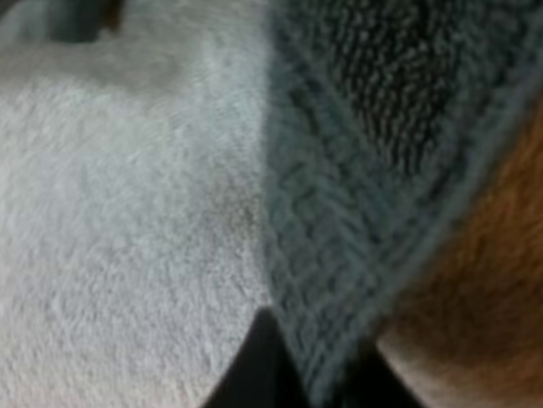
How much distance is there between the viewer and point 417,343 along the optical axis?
0.512 feet

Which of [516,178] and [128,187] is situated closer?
[516,178]

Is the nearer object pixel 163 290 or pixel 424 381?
pixel 424 381

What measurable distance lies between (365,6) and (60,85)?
12.0cm

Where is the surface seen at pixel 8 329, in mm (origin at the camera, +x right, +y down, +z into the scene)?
(-101, 48, 230)

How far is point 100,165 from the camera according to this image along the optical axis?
0.21 m

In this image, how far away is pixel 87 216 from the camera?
21.3cm

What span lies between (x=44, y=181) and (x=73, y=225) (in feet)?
0.07

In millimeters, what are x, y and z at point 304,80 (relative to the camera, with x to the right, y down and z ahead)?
(9, -34, 162)

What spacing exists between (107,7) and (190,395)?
133 millimetres

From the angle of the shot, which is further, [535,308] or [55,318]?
[55,318]

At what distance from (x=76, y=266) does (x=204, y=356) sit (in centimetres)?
6.0

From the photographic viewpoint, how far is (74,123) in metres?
0.22

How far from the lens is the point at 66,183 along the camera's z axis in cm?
21.8

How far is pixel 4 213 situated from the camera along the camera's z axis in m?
0.23

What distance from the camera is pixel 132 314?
0.21 meters

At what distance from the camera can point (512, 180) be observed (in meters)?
0.14

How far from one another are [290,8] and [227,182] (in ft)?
0.18

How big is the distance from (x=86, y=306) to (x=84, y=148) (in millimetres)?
57

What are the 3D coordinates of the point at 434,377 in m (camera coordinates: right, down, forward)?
(0.042, 0.045, 0.155)

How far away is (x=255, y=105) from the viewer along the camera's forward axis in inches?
7.26
